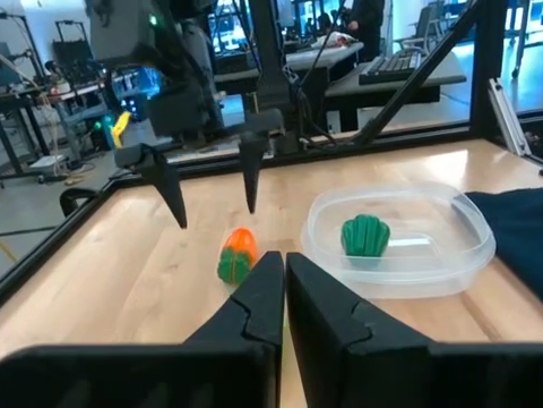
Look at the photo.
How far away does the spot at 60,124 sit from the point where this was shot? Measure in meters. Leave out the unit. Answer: 3.810
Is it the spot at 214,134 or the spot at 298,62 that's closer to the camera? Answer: spot at 214,134
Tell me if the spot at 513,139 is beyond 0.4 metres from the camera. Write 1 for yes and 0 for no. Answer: 1
